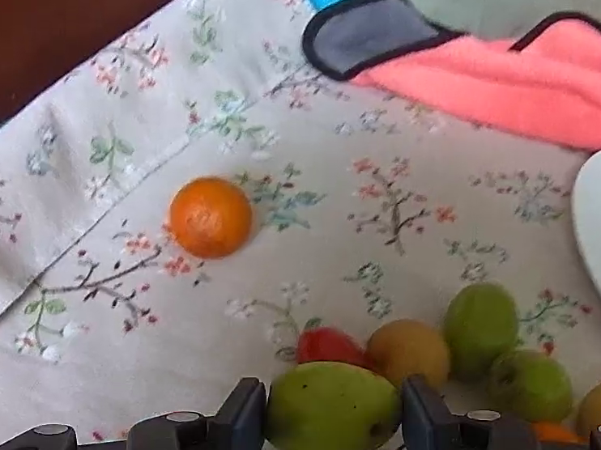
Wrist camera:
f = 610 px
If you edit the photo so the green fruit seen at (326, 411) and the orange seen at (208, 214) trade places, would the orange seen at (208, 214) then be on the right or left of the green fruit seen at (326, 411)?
Right
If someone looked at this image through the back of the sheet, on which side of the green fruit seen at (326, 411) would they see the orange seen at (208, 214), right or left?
Right
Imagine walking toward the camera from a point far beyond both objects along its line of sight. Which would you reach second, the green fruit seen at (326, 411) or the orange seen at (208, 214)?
The green fruit
